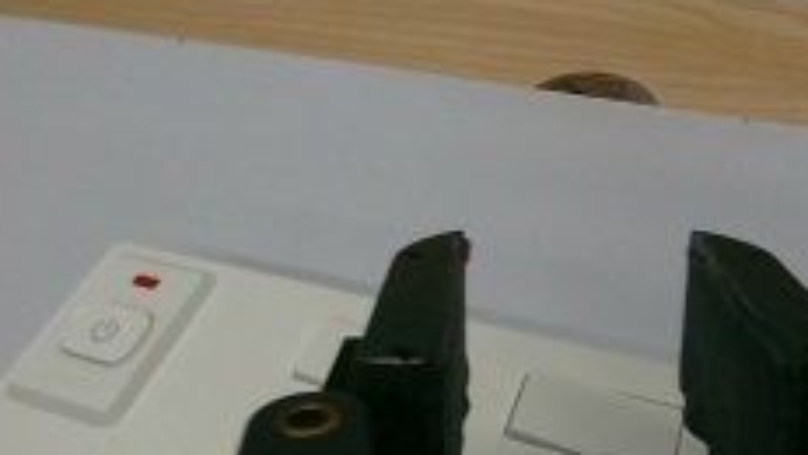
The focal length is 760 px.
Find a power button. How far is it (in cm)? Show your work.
Location: (106, 330)
Edges: (96, 362), (114, 305)
Span in pixels = √((114 - 96)² + (362 - 305)²) = 60 px
True span ≈ 1.3 cm
Depth = focal length · true span / span in pixels = 760 · 1.3 / 60 = 16.5 cm
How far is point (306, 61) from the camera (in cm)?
26.3
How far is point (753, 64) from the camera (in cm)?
27.2
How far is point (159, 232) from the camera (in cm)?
21.5
